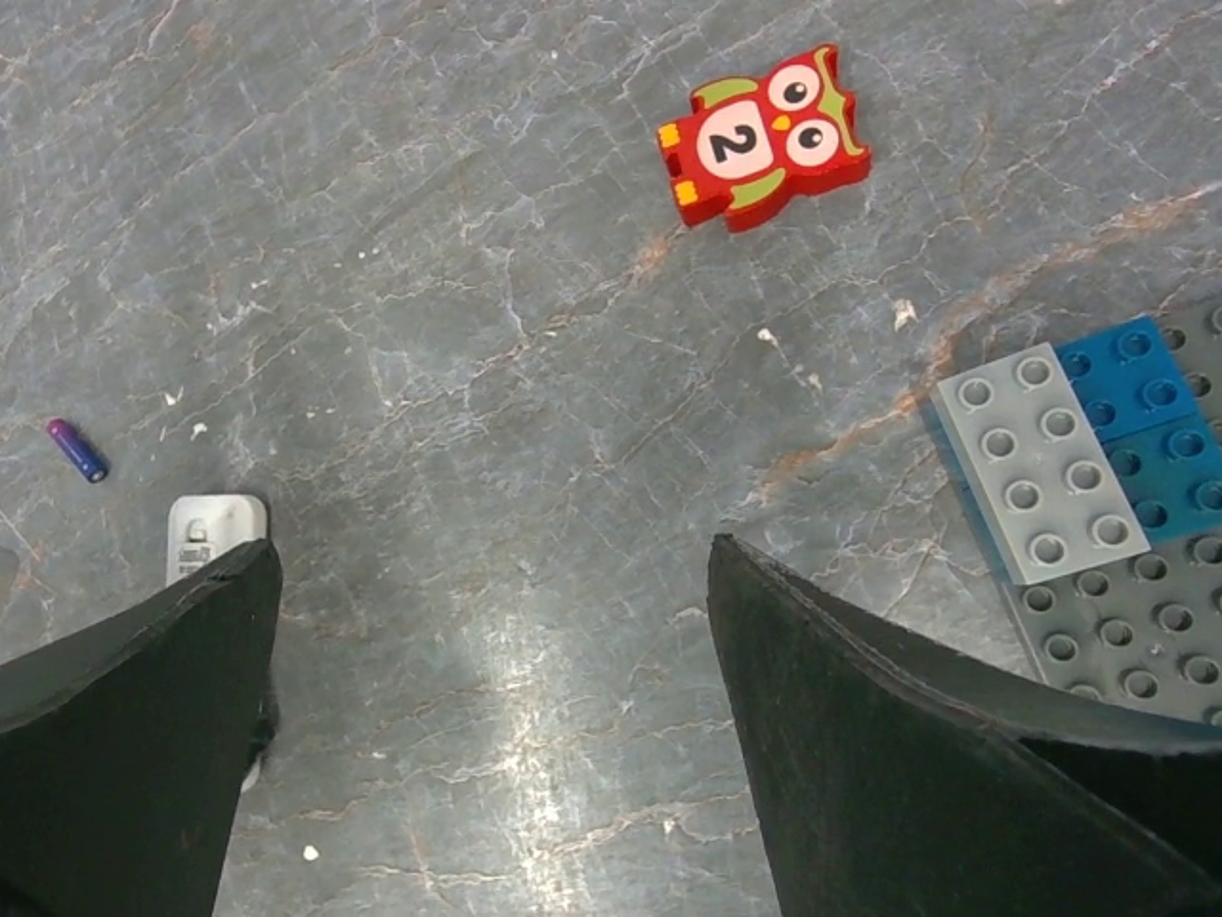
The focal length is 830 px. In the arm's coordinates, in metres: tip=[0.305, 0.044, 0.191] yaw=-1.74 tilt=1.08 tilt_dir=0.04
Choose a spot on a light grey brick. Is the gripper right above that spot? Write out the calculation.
Light grey brick: at (1045, 469)
Going straight down, the gripper lands at: (671, 571)
Offset right in the picture ≈ 0.116 m
Offset up in the picture ≈ 0.026 m
Picture right, in the arm's axes = (cos(yaw), sin(yaw)) = (cos(-1.74), sin(-1.74)) = (-0.168, -0.986)
Picture up, in the arm's axes = (-sin(yaw), cos(yaw)) = (0.986, -0.168)
Move = offset right * picture right + offset up * picture up = 0.116 * (-0.168, -0.986) + 0.026 * (0.986, -0.168) = (0.006, -0.119) m
Goal = tip + move = (0.305, 0.044) + (0.006, -0.119) = (0.311, -0.075) m
Distance to move = sqrt(0.006^2 + (-0.119)^2) = 0.119 m
Lined up (within 0.02 m)? 0.119 >= 0.02, so no
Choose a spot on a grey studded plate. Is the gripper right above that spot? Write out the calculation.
Grey studded plate: at (1221, 631)
Going straight down, the gripper lands at: (671, 571)
Offset right in the picture ≈ 0.165 m
Offset up in the picture ≈ -0.021 m
Picture right, in the arm's axes = (cos(yaw), sin(yaw)) = (cos(-1.74), sin(-1.74)) = (-0.168, -0.986)
Picture up, in the arm's axes = (-sin(yaw), cos(yaw)) = (0.986, -0.168)
Move = offset right * picture right + offset up * picture up = 0.165 * (-0.168, -0.986) + (-0.021) * (0.986, -0.168) = (-0.048, -0.159) m
Goal = tip + move = (0.305, 0.044) + (-0.048, -0.159) = (0.257, -0.115) m
Distance to move = sqrt((-0.048)^2 + (-0.159)^2) = 0.166 m
Lined up (within 0.02 m)? 0.166 >= 0.02, so no
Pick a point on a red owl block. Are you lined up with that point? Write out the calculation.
Red owl block: at (762, 140)
Going straight down, the gripper lands at: (671, 571)
Offset right in the picture ≈ 0.044 m
Offset up in the picture ≈ 0.157 m
Picture right, in the arm's axes = (cos(yaw), sin(yaw)) = (cos(-1.74), sin(-1.74)) = (-0.168, -0.986)
Picture up, in the arm's axes = (-sin(yaw), cos(yaw)) = (0.986, -0.168)
Move = offset right * picture right + offset up * picture up = 0.044 * (-0.168, -0.986) + 0.157 * (0.986, -0.168) = (0.147, -0.070) m
Goal = tip + move = (0.305, 0.044) + (0.147, -0.070) = (0.452, -0.026) m
Distance to move = sqrt(0.147^2 + (-0.070)^2) = 0.163 m
Lined up (within 0.02 m)? 0.163 >= 0.02, so no
